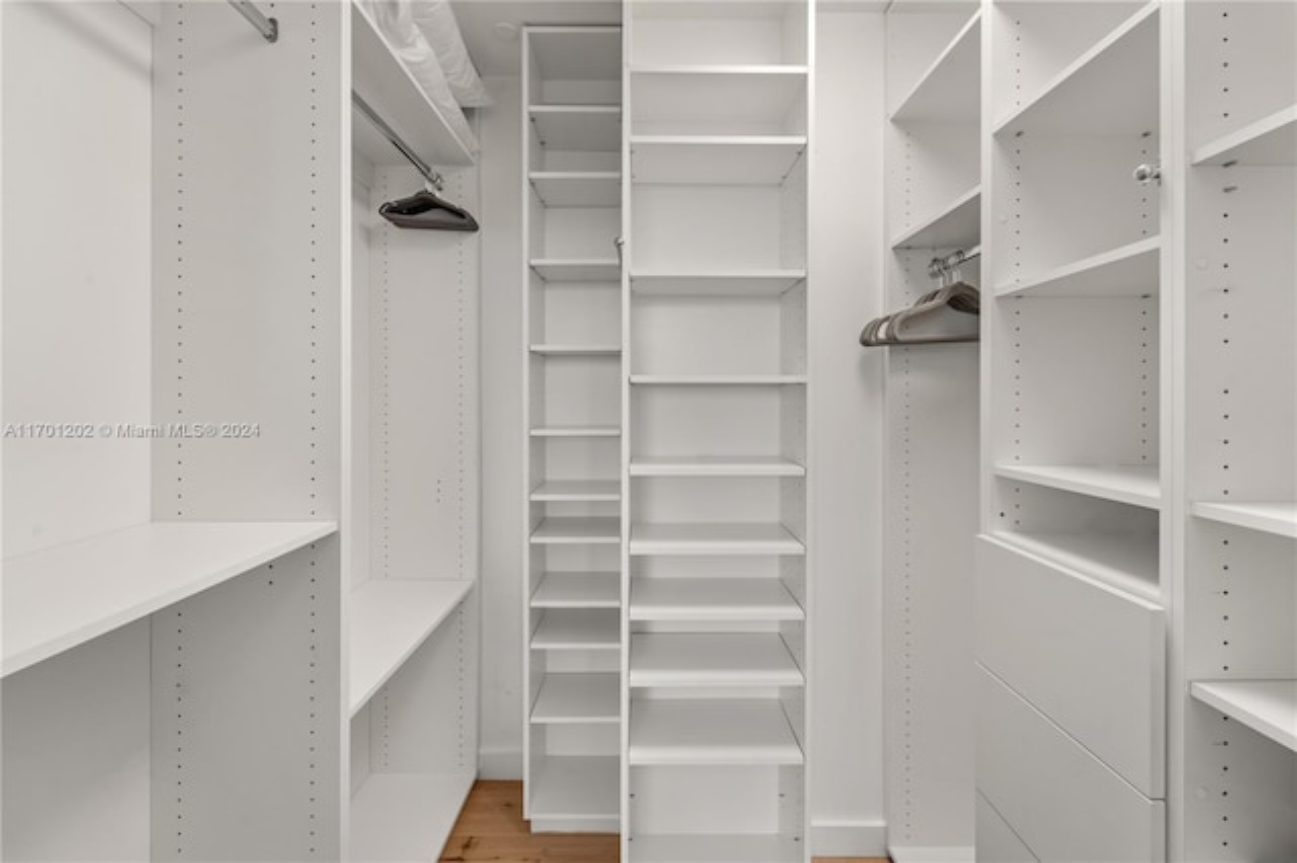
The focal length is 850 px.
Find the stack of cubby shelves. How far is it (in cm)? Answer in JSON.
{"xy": [572, 422], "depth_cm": 261.8}
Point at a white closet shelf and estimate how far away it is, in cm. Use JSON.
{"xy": [712, 659], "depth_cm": 222.1}
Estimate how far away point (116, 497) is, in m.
1.439
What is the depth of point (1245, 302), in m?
1.275
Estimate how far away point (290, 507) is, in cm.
151.5
